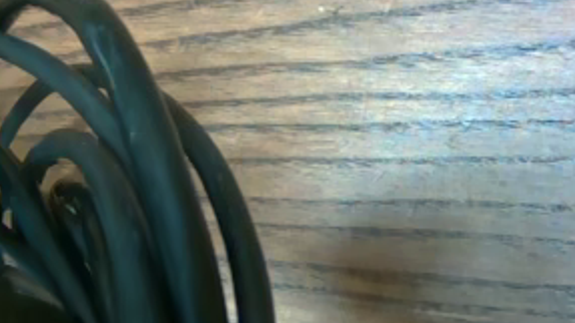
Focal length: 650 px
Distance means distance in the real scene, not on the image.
> Let me check the distance from the spot at pixel (x=403, y=49) to the spot at pixel (x=223, y=39).
Looks like 1.6 inches.
> Let me check the distance from the spot at pixel (x=513, y=227) to the spot at pixel (x=291, y=143).
Looks like 2.0 inches.
> Let me check the distance from the spot at pixel (x=499, y=177) to the spot at pixel (x=241, y=25).
Looks like 2.7 inches.
> what depth is the spot at pixel (x=223, y=39) at
That's 6.2 inches.
> What depth would a depth sensor at the camera report for the spot at pixel (x=499, y=177)?
Estimated at 5.5 inches.
> How far does the spot at pixel (x=241, y=25) lie from the point of view of this shot?
6.2 inches or so.
